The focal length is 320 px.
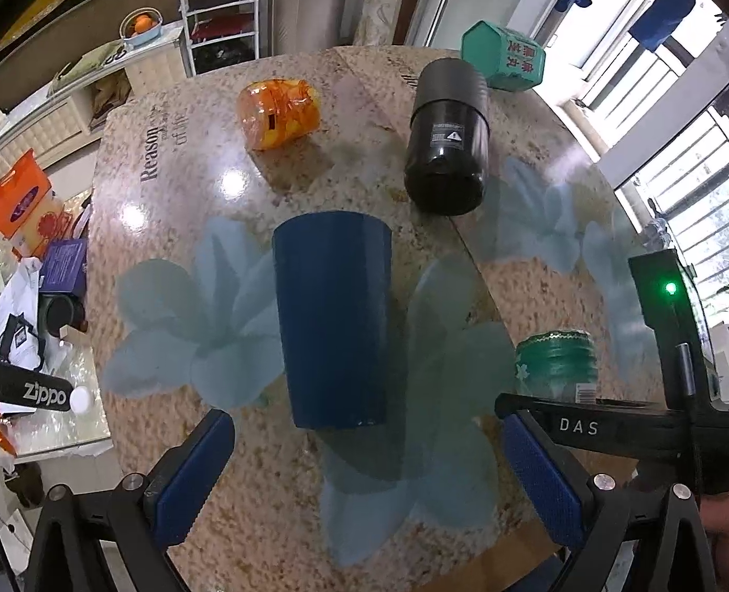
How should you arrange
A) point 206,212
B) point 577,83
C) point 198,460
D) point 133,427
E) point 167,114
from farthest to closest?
point 577,83 > point 167,114 > point 206,212 > point 133,427 > point 198,460

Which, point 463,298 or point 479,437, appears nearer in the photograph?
point 479,437

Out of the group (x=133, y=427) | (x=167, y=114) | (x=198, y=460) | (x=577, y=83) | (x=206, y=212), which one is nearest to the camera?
(x=198, y=460)

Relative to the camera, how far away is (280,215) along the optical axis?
24.5 cm

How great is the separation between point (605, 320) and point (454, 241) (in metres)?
0.189

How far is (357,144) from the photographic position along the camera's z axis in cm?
28.5

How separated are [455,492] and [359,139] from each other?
31.6cm

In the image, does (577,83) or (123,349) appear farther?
(577,83)

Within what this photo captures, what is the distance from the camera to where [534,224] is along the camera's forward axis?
289mm

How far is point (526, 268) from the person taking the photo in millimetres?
267

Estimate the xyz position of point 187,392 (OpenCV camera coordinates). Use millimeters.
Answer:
(-122, 63, 189)

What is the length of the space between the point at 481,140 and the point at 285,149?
17.2 centimetres

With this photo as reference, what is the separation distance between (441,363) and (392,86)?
1.070 feet

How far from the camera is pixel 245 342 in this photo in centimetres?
20.8

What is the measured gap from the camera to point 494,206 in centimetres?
28.6

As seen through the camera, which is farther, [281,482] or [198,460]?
[281,482]

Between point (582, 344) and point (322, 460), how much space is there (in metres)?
0.189

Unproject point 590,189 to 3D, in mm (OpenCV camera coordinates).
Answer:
(302, -151, 339)

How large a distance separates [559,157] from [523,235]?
0.598 ft

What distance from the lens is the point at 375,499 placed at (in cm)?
18.4

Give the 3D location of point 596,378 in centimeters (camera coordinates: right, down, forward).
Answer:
(15.4, 5.2, 16.7)

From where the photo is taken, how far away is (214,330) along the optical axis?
20.7 centimetres

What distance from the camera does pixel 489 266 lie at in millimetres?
260
